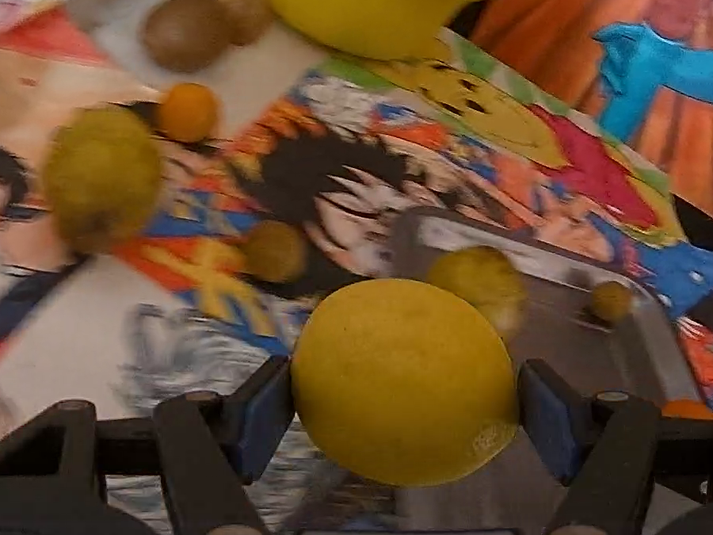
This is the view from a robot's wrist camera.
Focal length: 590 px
Prompt: If pixel rows were numbered from the bottom of the photo upward, which of the yellow lemon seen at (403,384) or the yellow-green fruit seen at (100,173) would sit on a higher-numbered row?
Response: the yellow-green fruit

Prompt: Does the yellow-green fruit seen at (100,173) appear somewhere other than left of the photo's centre?
Response: no

Prompt: In a depth image where larger numbers mean farther from the camera, which would have the smaller value, the green-yellow fruit seen at (276,251) or the yellow lemon?
Response: the yellow lemon

Prompt: If a vertical crop line were drawn between the yellow-green fruit seen at (100,173) and the yellow lemon, which side, right or left, should you keep to retain the yellow-green fruit seen at (100,173)?
Response: left

Prompt: Sweeping the yellow lemon away from the green-yellow fruit seen at (276,251) means moving it which way in the image, right or left?
Response: right

Prompt: If a point cloud filter discards everything beyond a cutoff distance, which of the yellow lemon or the green-yellow fruit seen at (276,251) could survive while the other is cut?
Response: the yellow lemon

